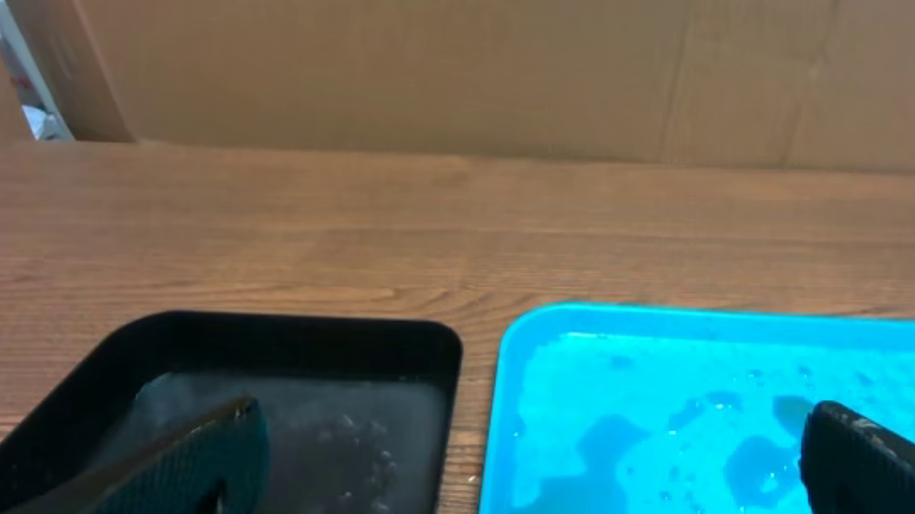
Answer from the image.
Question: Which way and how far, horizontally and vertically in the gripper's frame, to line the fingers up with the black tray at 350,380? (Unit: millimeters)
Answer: It's 106 millimeters left and 144 millimeters down.

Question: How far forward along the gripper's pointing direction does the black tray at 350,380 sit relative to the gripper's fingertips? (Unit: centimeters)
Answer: 17.6 centimeters or so.

